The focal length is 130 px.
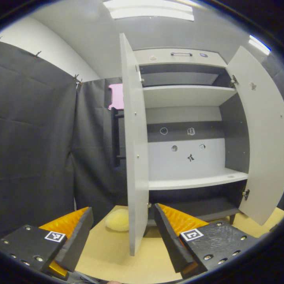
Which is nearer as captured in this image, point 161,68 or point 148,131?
point 161,68

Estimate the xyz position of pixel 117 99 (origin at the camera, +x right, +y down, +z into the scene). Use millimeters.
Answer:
(-219, -459, 1120)

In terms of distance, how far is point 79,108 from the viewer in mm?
1105

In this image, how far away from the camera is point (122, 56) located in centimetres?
25.9

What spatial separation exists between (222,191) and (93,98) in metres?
1.417

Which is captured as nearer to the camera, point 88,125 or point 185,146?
point 185,146

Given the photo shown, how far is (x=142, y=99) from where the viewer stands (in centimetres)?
43.8

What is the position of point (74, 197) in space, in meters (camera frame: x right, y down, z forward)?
(-0.597, 0.580, 0.934)

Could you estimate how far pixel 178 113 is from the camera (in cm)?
77.1

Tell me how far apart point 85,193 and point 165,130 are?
35.38 inches

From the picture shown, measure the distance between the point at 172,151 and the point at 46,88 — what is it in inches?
43.73

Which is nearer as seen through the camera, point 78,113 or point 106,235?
point 106,235

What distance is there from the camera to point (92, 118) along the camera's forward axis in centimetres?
107.9

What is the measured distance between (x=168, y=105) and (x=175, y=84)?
0.617 ft

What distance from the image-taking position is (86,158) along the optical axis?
0.999 m

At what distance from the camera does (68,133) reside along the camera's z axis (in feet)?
3.213

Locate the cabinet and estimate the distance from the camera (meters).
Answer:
(185, 118), 0.765 meters

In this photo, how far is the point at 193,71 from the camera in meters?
0.579
